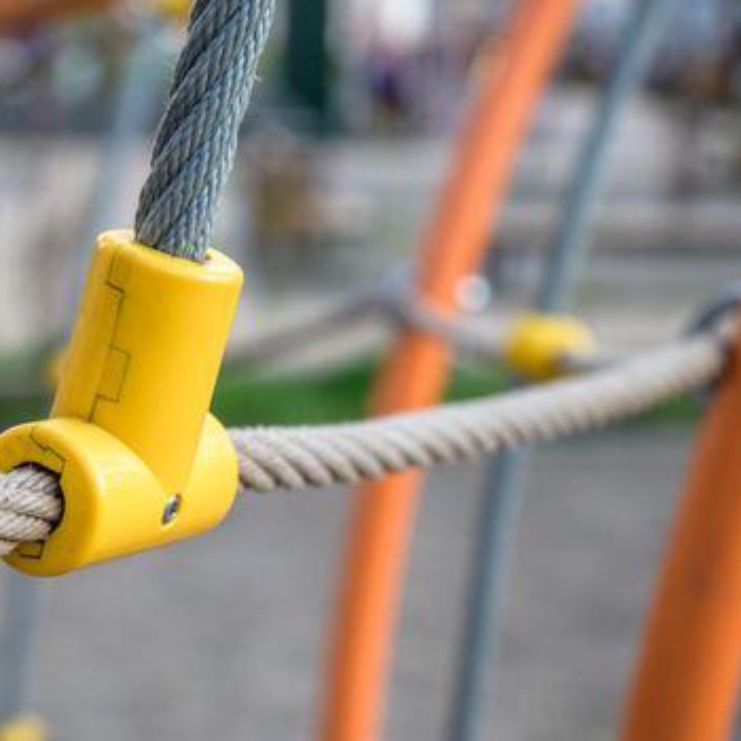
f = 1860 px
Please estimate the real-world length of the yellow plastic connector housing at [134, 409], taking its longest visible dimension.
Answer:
7.0cm.
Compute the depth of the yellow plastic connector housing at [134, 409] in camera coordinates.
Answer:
40.9cm.
